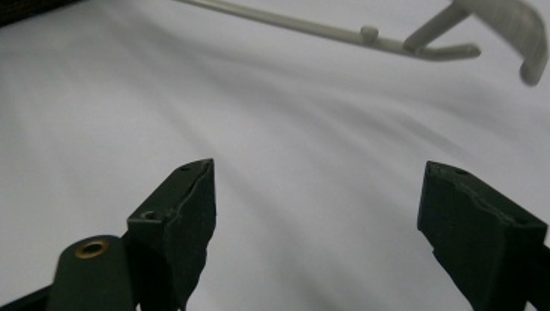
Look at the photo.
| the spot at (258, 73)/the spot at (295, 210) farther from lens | spot at (258, 73) |
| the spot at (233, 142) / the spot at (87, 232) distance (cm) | 9.8 |
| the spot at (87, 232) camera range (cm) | 18.2 |
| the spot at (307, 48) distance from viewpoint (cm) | 27.0 |
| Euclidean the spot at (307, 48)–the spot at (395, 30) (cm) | 7.8 |
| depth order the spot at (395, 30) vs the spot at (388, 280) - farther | spot at (395, 30) |
